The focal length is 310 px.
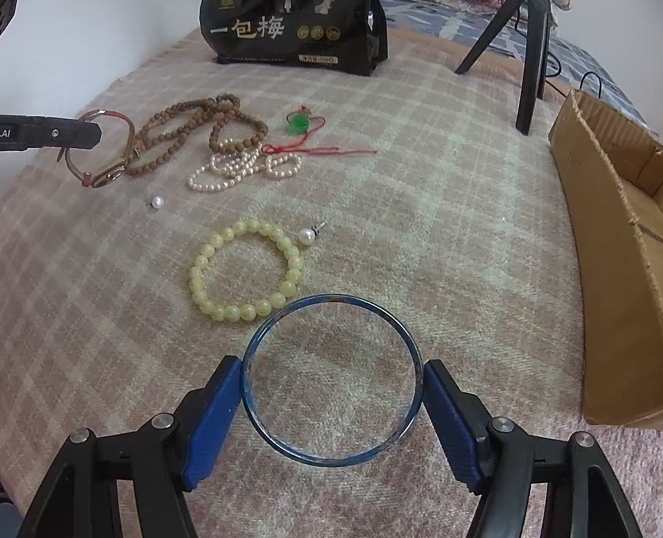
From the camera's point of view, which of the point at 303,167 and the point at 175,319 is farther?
the point at 303,167

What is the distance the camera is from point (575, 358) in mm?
120

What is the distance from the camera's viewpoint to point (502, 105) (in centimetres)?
25.5

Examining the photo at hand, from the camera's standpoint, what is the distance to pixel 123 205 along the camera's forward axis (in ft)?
0.626

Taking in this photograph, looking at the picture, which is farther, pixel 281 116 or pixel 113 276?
pixel 281 116

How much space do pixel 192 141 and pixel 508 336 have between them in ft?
0.867

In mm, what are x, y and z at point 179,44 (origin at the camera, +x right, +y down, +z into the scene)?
(-288, -433, 417)

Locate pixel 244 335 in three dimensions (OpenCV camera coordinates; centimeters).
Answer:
(-4.1, 3.1, 13.7)

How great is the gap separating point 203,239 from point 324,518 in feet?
0.516

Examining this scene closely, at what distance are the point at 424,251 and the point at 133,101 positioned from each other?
0.393 metres

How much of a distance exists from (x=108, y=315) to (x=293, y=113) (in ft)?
0.681

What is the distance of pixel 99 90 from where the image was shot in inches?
13.43

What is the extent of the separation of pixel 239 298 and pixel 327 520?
112 mm

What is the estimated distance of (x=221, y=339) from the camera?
136 mm

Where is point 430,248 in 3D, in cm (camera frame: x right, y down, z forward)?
(5.3, -1.1, 15.8)

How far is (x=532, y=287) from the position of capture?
0.143 metres

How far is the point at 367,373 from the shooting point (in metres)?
0.127

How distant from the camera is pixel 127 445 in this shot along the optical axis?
59 millimetres

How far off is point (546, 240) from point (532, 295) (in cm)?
4.6

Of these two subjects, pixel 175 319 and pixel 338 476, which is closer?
pixel 338 476

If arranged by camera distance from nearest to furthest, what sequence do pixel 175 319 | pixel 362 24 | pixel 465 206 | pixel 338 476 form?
1. pixel 338 476
2. pixel 175 319
3. pixel 465 206
4. pixel 362 24

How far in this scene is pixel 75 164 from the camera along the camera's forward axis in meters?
0.234

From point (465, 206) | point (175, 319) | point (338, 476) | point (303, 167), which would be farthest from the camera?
point (303, 167)
